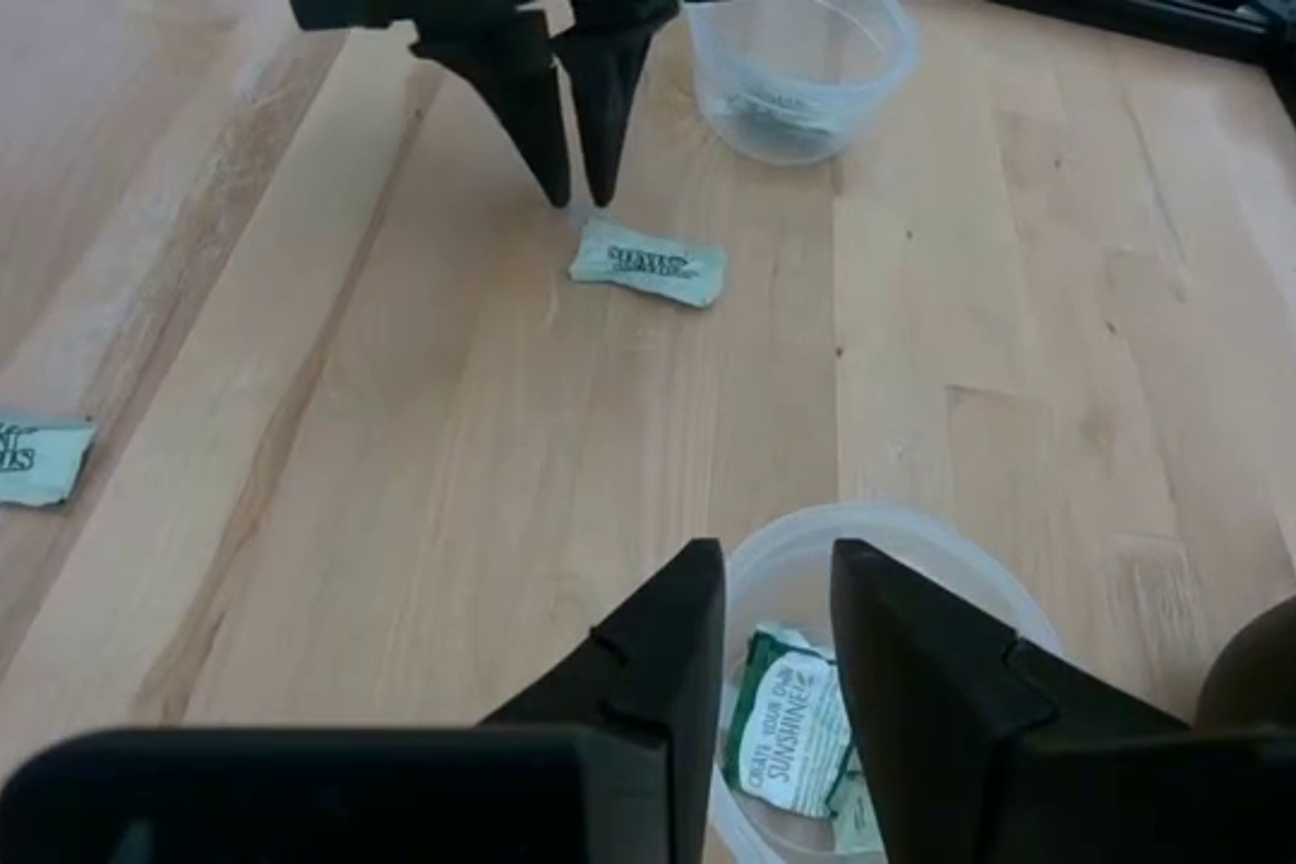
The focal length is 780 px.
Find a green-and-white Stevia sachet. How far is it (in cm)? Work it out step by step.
Position in the image: (786, 740)
Endpoints: (773, 805), (810, 646)
Size in pixels = sqrt((810 - 773)**2 + (805 - 646)**2) = 163 px
True size ~ 4.5 cm
Distance from the camera = focal length * true size / size in pixels = 780 * 4.5 / 163 = 21.5 cm
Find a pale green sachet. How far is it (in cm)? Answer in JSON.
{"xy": [3, 454], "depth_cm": 23.3}
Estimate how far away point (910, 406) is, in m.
0.310
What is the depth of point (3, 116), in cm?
30.2
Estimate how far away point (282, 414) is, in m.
0.259
